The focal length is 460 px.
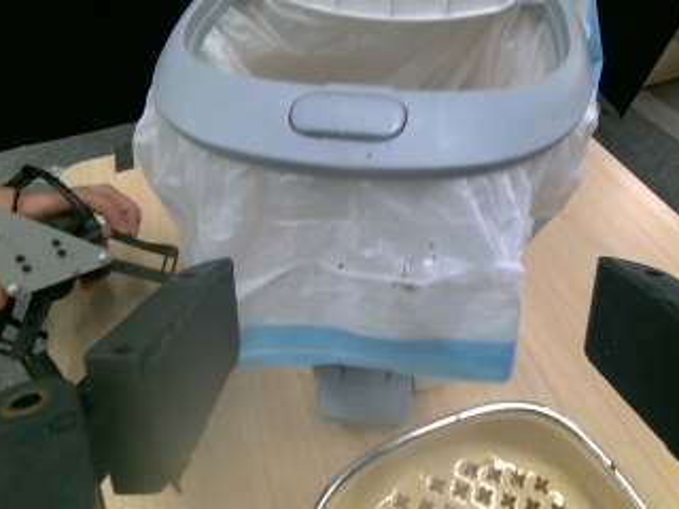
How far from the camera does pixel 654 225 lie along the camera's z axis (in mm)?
441

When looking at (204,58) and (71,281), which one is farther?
(71,281)

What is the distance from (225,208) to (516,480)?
184 mm

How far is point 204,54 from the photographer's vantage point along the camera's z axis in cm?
22.6

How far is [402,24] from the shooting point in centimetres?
27.3

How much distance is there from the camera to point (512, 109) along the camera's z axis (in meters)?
0.161

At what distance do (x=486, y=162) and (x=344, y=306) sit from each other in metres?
0.081

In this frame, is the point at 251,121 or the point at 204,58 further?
the point at 204,58

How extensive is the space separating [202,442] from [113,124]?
1.326m

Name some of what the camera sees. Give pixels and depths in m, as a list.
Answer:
- bin [368,117]: 0.159 m

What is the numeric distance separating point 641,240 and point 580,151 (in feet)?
1.066

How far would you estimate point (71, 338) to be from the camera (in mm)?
407

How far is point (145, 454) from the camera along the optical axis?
2.32 inches

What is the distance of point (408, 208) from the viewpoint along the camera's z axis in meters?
0.162

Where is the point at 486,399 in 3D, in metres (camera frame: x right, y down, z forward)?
(0.113, 0.111, 0.345)

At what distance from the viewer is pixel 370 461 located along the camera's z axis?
0.670ft

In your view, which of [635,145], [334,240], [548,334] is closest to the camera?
[334,240]

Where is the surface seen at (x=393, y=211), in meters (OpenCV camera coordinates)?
(0.020, -0.016, 0.164)
